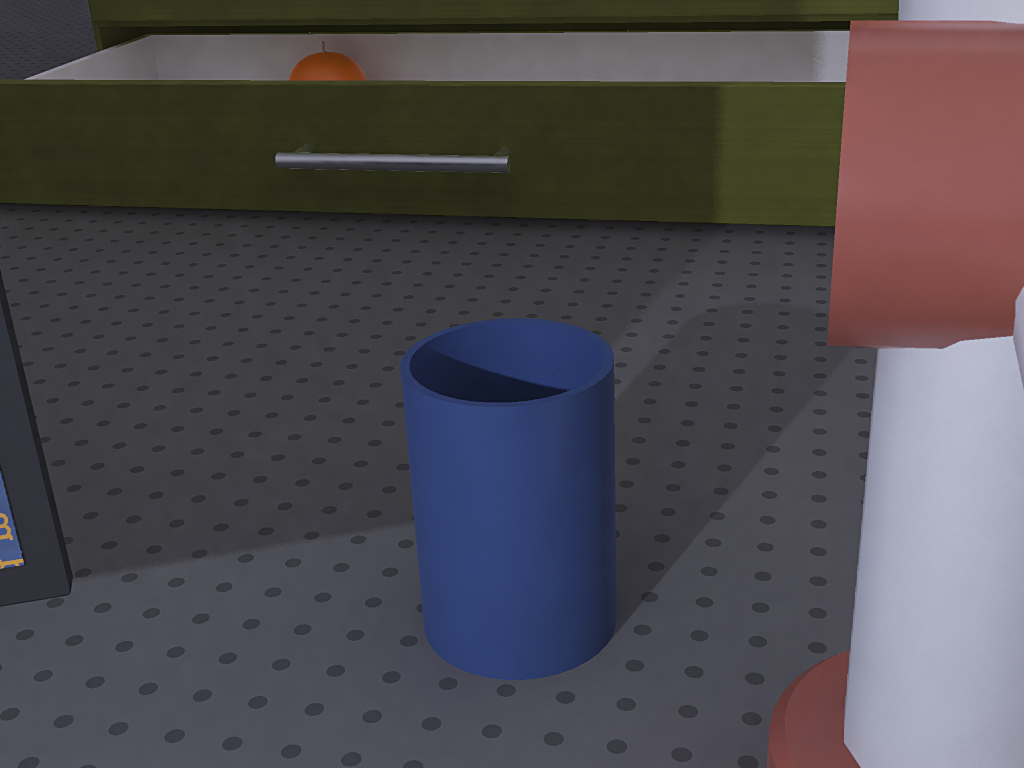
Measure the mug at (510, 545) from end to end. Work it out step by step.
Actual size ≈ 12.4 cm
Edges: (506, 318), (513, 679)
Size in the image = √((513 - 506)² + (679 - 318)²) = 361 px
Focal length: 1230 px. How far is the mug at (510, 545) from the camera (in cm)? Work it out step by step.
Distance from the camera = focal length × actual size / size in the image = 1230 × 12.4 / 361 = 42.2 cm
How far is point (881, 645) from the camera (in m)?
0.30
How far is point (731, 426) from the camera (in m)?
0.58
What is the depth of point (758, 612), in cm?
44.5
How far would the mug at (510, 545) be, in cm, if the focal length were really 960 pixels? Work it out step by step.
Distance from the camera = focal length × actual size / size in the image = 960 × 12.4 / 361 = 33.0 cm
